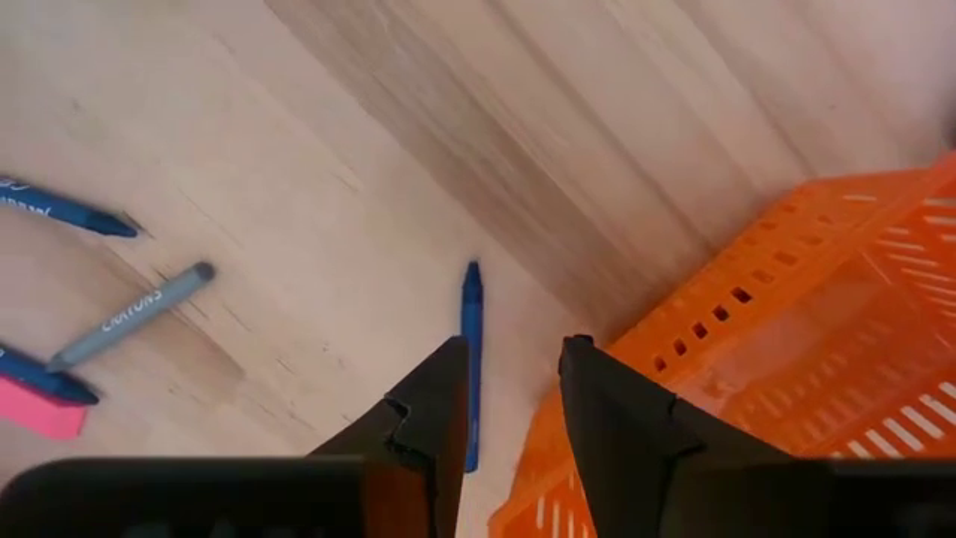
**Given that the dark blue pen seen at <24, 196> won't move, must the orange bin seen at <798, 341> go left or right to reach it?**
Left.

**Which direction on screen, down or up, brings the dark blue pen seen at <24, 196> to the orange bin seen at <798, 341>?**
Down.

